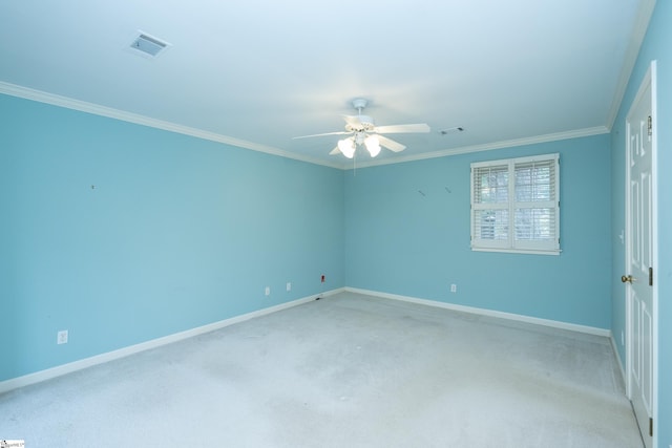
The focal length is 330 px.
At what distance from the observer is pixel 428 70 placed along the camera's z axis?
7.94ft

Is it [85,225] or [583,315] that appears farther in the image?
[583,315]

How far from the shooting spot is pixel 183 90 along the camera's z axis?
279 cm

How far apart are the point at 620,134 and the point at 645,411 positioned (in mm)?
2299

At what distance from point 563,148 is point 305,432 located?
14.2 feet

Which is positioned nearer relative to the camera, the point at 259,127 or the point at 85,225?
the point at 85,225

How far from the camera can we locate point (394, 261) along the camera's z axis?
18.5 feet

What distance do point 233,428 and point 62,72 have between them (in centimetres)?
288

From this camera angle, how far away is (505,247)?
178 inches

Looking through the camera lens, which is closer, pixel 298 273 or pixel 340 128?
pixel 340 128

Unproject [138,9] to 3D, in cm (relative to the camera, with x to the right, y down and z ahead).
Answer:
(-107, -115, 175)

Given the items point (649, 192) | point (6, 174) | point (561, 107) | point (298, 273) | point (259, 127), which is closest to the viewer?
point (649, 192)

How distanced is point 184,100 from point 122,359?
2602 millimetres

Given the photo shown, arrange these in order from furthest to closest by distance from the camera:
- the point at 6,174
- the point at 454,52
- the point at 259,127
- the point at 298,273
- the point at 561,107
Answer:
the point at 298,273 > the point at 259,127 > the point at 561,107 > the point at 6,174 > the point at 454,52

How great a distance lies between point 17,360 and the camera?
270 cm

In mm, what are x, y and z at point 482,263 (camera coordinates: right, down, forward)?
(2130, 580, 4727)

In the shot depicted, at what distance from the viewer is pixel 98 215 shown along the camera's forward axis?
10.3 feet

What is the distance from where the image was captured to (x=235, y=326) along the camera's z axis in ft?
13.8

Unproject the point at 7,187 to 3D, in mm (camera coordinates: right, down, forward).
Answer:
(-2697, -302, 2672)

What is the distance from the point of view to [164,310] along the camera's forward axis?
3654 millimetres

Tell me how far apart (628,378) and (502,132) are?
2794 millimetres

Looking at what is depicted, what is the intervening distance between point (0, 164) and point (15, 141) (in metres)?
0.22

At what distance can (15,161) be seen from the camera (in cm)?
271
